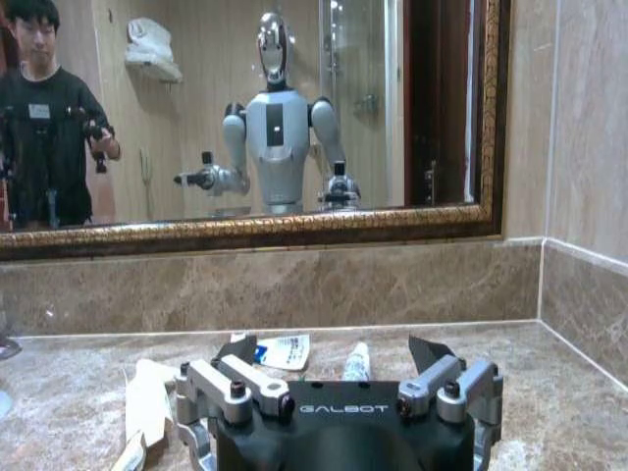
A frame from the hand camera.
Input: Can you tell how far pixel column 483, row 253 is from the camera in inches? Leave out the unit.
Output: 21.8
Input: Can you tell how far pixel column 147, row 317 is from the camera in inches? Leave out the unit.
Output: 23.5
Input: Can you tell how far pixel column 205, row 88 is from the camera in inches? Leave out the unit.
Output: 115.1
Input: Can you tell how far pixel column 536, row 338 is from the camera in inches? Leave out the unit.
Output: 20.8
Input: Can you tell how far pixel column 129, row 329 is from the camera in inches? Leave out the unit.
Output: 23.8
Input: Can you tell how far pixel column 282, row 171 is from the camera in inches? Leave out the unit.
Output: 49.4
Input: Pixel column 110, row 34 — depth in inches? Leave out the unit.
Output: 83.7
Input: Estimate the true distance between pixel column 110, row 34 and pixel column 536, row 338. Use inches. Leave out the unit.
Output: 104.1
